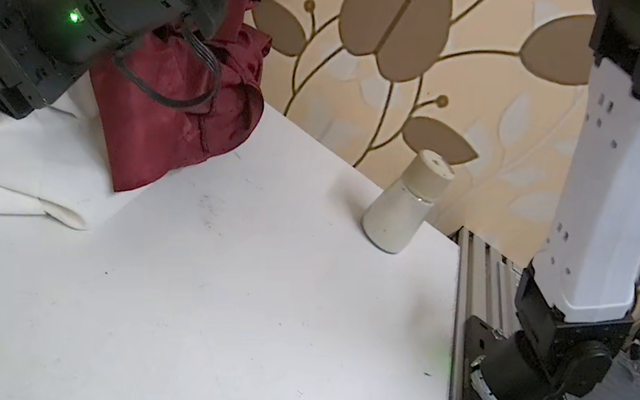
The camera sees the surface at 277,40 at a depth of 80 centimetres.
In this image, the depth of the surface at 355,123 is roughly 82 centimetres.
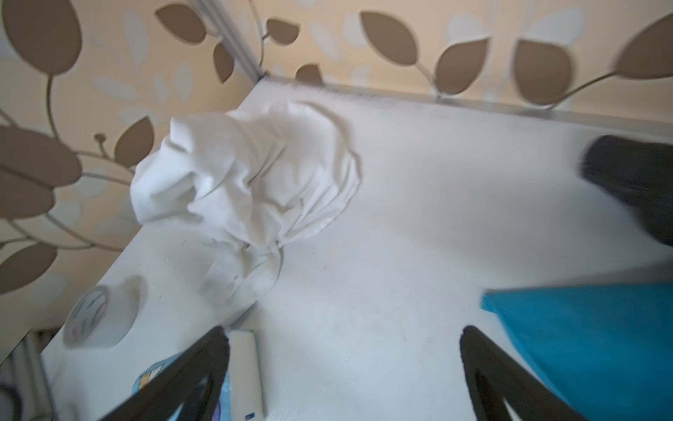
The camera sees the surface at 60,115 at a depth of 44 centimetres.
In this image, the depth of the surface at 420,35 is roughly 36 centimetres.
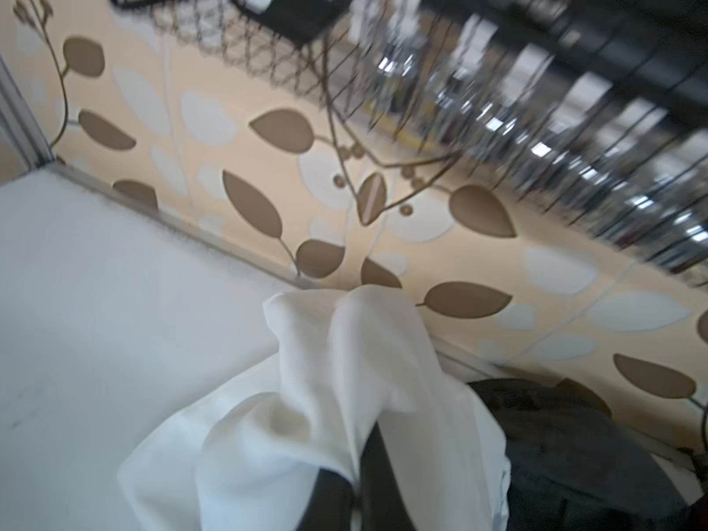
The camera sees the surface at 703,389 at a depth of 38 centimetres.
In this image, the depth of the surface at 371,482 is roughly 7 centimetres.
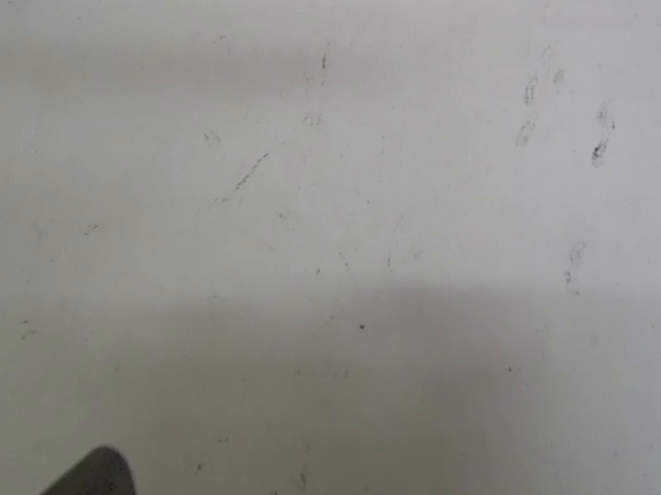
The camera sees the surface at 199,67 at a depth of 20 centimetres.
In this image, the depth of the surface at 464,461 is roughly 15 centimetres.
